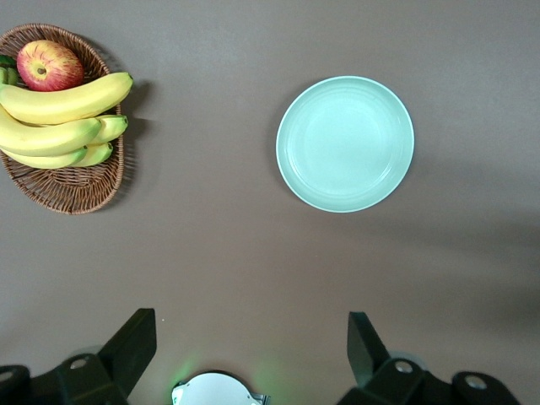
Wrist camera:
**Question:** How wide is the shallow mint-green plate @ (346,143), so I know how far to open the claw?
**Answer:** Around 20.0 centimeters, I'd say.

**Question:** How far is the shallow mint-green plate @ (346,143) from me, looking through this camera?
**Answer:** 49.6 centimeters from the camera.

